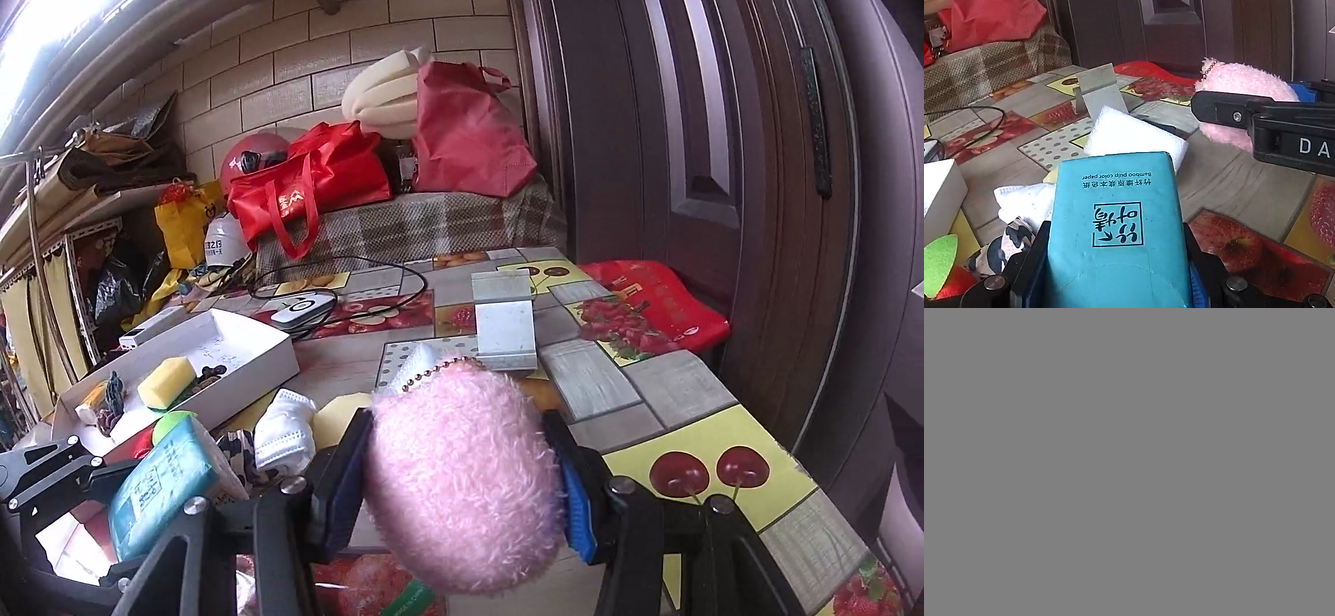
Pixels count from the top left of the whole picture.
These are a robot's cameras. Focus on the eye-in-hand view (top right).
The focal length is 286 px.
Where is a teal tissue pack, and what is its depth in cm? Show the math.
Location: (1114, 243)
Endpoints: (1047, 245), (1184, 244)
Apparent span = √((1184 - 1047)² + (245 - 244)²) = 137 px
Actual span ≈ 4.7 cm
Distance from the camera = focal length · actual span / apparent span = 286 · 4.7 / 137 = 9.8 cm
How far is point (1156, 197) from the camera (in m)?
0.10
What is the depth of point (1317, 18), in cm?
40.5
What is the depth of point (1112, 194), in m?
0.11
